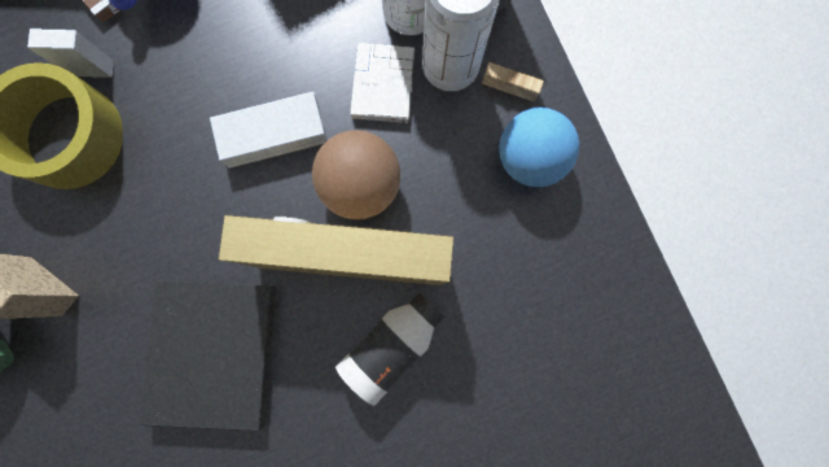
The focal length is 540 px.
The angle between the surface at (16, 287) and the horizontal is 90 deg.
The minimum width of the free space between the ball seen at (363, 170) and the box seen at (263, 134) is 1.4 cm.
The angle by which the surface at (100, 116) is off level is 90 deg.
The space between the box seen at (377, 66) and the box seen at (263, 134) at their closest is 2.6 cm.
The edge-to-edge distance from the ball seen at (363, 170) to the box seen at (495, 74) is 11.1 cm.
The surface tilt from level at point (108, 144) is 90 deg.
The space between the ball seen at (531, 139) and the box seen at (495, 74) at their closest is 2.2 cm.
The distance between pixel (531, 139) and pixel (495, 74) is 8.7 cm.
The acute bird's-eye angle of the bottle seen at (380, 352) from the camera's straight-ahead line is 41 deg.
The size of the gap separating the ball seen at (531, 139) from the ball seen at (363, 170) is 8.7 cm.
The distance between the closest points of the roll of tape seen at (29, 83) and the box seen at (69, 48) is 0.8 cm.
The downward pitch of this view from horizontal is 83 deg.
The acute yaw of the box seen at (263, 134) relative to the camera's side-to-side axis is 15 deg.
